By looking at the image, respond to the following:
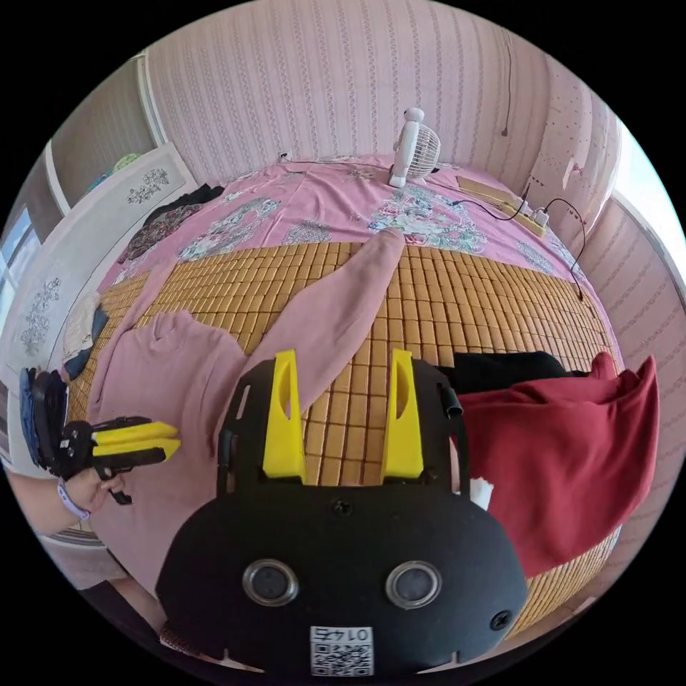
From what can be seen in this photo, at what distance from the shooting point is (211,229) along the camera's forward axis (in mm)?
515

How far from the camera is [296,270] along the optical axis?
13.48 inches

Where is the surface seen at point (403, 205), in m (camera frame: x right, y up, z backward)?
(0.164, 0.394, -0.451)

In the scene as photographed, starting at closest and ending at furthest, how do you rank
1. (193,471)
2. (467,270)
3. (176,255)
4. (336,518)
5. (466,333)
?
(336,518)
(193,471)
(466,333)
(467,270)
(176,255)

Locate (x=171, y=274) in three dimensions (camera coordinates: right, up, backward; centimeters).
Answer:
(-49.0, 21.3, -41.9)

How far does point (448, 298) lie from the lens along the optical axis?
0.942 feet

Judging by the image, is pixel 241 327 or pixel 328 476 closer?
pixel 328 476

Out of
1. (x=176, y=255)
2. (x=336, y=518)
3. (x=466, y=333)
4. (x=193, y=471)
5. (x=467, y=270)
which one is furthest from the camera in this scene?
(x=176, y=255)

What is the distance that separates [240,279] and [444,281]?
38.0cm

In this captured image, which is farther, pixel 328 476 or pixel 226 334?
pixel 226 334

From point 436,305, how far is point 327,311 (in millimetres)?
165

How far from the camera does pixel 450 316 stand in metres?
0.27

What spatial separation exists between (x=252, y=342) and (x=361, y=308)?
166 mm

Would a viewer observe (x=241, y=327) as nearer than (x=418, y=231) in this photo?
Yes

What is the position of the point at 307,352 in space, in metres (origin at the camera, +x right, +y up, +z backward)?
(-0.046, -0.004, -0.252)

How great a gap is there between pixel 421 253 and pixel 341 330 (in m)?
0.24

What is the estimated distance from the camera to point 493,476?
0.11 meters

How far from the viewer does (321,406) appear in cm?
22.6

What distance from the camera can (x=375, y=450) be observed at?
0.20m

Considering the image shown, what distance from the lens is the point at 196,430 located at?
0.20 meters

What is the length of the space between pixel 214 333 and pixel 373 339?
23.5 cm

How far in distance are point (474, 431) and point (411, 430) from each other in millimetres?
115

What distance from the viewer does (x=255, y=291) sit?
328 millimetres
